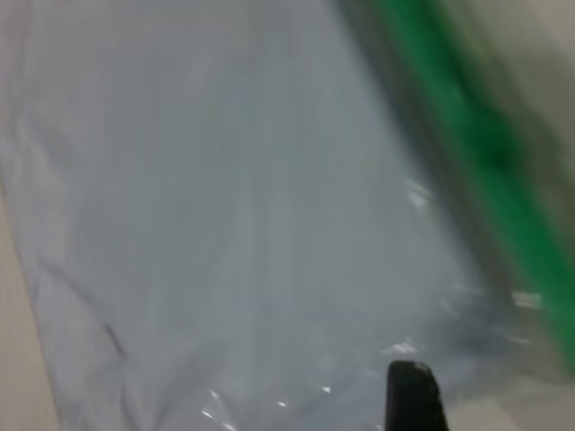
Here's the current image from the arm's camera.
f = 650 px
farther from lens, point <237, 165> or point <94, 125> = point <94, 125>
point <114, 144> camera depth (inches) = 9.9
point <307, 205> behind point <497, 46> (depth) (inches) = 1.5
